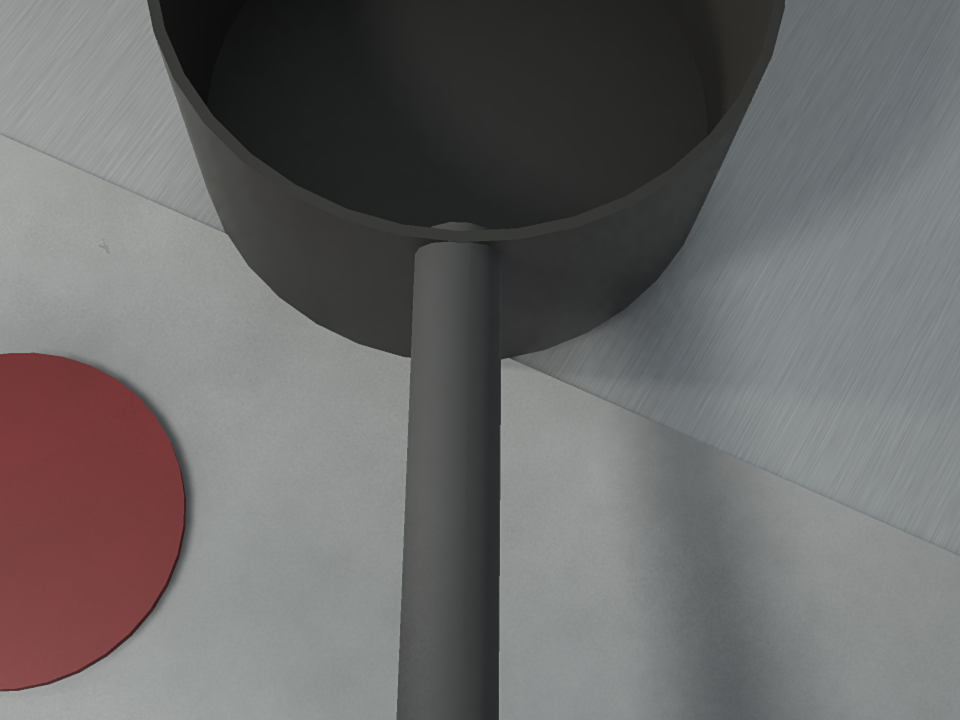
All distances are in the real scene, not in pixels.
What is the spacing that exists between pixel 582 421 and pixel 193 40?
163 millimetres

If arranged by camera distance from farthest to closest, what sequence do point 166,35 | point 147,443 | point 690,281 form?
point 690,281 → point 147,443 → point 166,35

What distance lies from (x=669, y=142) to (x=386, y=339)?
0.372 feet

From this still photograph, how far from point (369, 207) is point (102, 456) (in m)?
0.111

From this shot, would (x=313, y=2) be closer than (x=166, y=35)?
No

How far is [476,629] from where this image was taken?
34.6 cm

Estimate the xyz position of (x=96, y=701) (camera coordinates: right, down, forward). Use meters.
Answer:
(-0.107, 0.095, 0.447)

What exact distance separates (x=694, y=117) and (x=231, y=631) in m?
0.215

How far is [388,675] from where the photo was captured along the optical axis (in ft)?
1.486

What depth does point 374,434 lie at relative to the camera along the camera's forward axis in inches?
18.77

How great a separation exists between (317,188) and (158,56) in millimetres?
72

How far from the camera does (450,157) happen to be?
0.504m

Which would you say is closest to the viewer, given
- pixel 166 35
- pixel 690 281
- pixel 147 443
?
pixel 166 35

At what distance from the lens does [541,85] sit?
0.514 metres

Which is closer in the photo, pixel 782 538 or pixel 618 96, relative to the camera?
pixel 782 538

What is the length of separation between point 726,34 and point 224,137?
6.51 inches

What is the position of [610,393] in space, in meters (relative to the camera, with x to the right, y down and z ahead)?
(0.039, 0.010, 0.486)

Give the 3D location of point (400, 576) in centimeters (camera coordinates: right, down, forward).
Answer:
(-2.3, 6.2, 46.3)

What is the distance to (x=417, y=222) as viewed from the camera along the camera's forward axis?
1.628ft

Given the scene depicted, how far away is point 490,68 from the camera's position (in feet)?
1.692

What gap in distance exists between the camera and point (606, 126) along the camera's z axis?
51.0 cm

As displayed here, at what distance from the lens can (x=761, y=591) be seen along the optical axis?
0.465m
